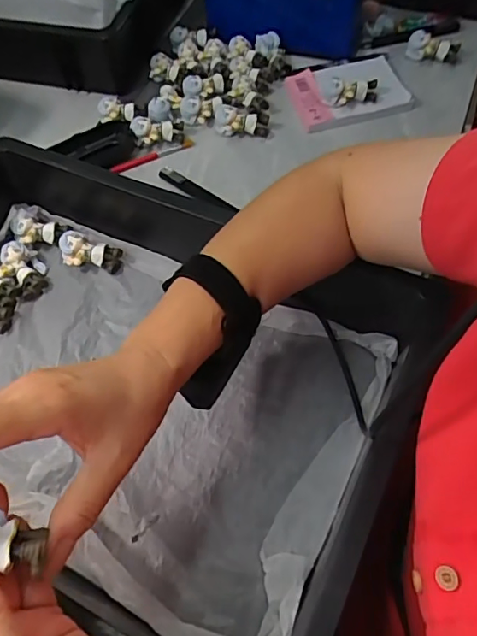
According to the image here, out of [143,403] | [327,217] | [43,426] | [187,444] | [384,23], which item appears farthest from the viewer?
[384,23]

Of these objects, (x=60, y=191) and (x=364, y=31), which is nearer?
(x=60, y=191)

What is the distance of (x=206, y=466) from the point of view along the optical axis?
401mm

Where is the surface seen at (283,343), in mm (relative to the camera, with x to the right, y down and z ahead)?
(40, 22, 454)

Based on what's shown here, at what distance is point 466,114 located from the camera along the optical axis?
58.1 centimetres

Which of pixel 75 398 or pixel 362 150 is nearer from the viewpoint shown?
pixel 75 398

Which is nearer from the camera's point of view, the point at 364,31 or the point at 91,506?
the point at 91,506

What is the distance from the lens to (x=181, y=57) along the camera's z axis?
23.67 inches

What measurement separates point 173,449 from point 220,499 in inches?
2.24

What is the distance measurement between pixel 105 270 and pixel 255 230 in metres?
0.22

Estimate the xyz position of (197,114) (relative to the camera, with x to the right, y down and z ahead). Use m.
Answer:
(-0.046, -0.231, 0.580)

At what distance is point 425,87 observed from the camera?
56.8cm

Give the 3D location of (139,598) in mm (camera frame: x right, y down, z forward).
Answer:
(-62, 175, 318)

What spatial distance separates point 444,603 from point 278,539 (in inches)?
5.23

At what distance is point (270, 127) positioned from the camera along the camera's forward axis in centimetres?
57.0

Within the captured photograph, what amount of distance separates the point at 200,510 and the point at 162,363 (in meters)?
0.14

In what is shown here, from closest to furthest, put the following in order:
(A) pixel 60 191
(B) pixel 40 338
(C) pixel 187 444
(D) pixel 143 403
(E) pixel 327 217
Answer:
(D) pixel 143 403 → (E) pixel 327 217 → (C) pixel 187 444 → (B) pixel 40 338 → (A) pixel 60 191

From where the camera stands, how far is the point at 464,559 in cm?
25.3

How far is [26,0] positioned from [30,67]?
0.09 meters

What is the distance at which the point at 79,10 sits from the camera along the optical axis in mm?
537

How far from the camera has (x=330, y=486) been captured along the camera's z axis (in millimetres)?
381

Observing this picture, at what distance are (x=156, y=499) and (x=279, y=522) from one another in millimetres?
94

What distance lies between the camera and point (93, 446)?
0.25m
